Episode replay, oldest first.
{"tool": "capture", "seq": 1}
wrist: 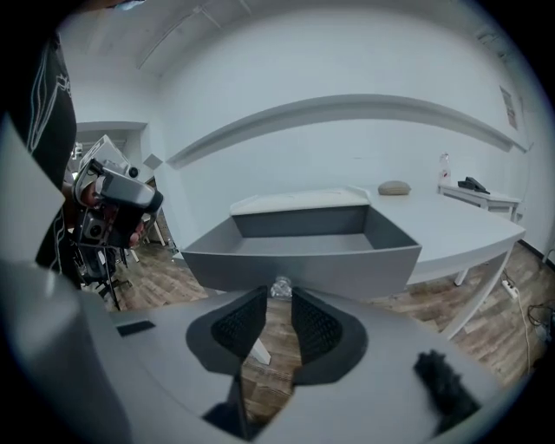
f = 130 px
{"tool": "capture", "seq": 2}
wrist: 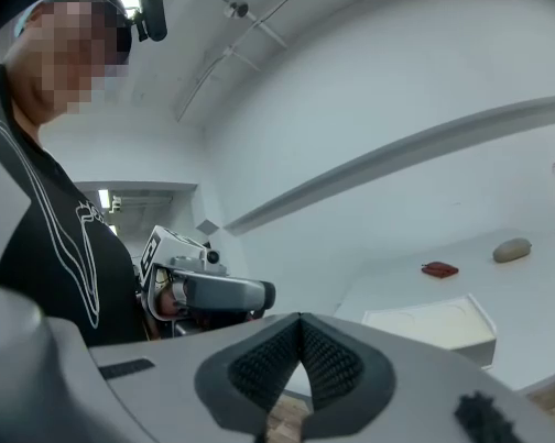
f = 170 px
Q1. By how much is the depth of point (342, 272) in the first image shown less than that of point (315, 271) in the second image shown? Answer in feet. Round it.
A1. 4 feet

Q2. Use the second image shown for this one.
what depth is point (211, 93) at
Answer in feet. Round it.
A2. 6 feet

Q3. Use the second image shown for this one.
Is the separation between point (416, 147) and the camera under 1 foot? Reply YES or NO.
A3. NO

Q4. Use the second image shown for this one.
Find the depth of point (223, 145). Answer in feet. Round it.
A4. 6 feet

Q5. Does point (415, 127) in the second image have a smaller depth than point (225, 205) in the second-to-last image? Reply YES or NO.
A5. YES

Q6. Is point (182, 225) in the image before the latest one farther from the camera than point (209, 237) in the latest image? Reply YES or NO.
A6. NO

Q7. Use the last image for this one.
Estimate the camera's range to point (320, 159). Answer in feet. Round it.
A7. 4 feet

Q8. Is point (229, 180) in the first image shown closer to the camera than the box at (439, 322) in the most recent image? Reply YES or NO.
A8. NO

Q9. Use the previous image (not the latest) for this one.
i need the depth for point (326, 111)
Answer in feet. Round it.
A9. 3 feet

